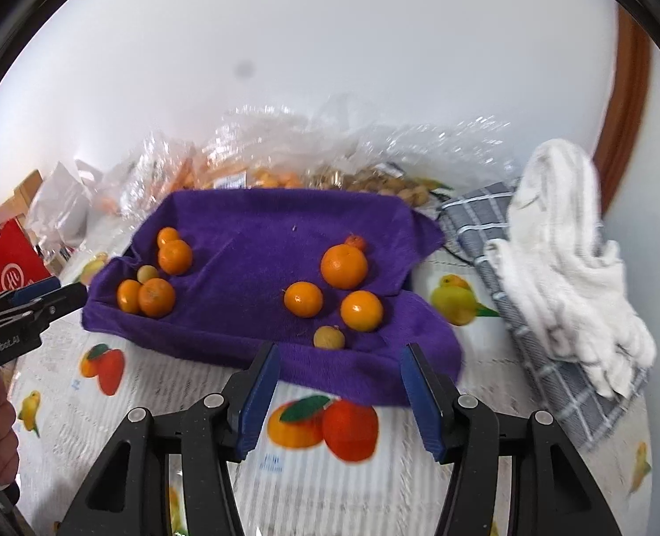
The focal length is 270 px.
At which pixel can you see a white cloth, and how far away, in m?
(569, 262), 0.170 m

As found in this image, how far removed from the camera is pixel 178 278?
272mm

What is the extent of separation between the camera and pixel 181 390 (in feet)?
0.636

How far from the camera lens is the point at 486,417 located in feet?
0.199

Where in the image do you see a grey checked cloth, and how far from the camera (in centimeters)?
(528,345), 18.3 centimeters

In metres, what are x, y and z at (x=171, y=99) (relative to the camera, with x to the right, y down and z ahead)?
(-0.285, -0.304, 0.356)

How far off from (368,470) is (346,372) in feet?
0.254

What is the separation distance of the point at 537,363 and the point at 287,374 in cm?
21.2

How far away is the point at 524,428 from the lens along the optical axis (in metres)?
0.057

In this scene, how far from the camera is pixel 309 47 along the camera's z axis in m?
0.295

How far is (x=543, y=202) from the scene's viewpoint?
24.0cm

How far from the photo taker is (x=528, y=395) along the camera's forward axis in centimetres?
17.4

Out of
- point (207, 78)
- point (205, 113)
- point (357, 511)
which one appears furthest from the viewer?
point (205, 113)

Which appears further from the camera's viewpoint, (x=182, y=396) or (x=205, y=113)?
(x=205, y=113)

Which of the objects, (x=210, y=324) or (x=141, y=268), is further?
(x=141, y=268)

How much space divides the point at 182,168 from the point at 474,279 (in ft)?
1.432

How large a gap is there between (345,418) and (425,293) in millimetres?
143

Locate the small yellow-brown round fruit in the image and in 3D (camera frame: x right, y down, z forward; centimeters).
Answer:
(330, 337), at (0.0, 5.4, 20.4)

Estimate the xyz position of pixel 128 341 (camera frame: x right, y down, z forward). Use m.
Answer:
(-0.215, 0.075, 0.223)

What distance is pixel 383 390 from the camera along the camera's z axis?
179mm
